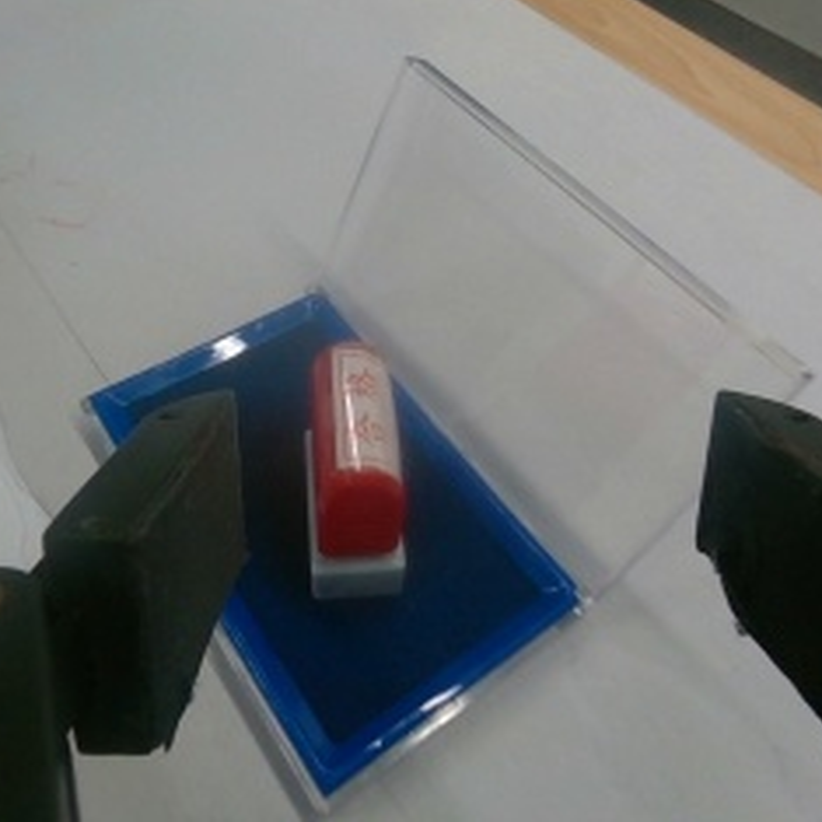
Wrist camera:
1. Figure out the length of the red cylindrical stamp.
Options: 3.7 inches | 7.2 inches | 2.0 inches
2.0 inches
